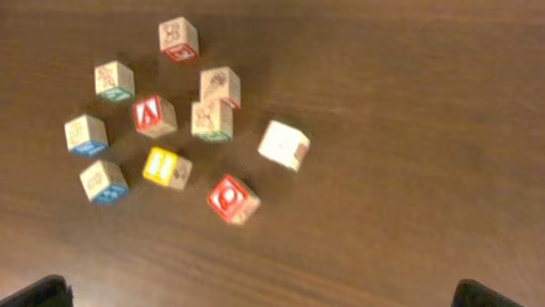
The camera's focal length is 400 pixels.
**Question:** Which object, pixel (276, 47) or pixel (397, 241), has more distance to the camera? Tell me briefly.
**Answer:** Pixel (276, 47) is further away.

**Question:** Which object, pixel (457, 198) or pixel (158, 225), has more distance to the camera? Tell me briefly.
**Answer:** Pixel (158, 225) is further away.

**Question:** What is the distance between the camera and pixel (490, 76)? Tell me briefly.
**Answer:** Somewhere near 32.8 cm.

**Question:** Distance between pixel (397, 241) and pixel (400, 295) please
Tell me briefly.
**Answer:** 4.1 cm

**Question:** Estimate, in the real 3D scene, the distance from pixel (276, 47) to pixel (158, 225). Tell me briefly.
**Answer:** About 21.2 cm, straight-line.

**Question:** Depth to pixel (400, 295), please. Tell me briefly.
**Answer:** Maybe 31.4 cm.

